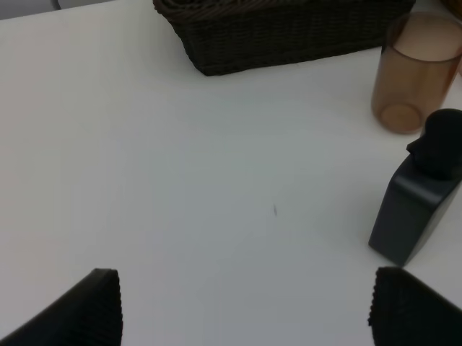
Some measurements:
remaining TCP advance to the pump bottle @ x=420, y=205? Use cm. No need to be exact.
15 cm.

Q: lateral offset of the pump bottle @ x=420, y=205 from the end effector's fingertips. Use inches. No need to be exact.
Estimate: 5 in to the right.

